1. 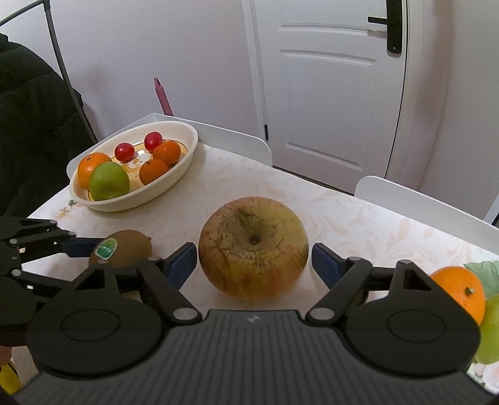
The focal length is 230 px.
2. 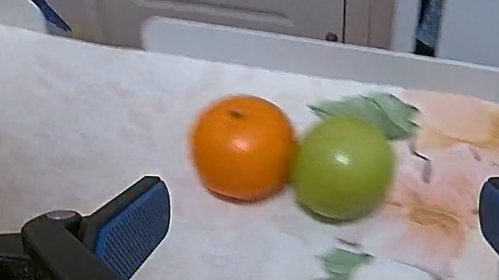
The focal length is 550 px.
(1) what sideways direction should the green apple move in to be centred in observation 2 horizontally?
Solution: left
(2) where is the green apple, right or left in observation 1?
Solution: left
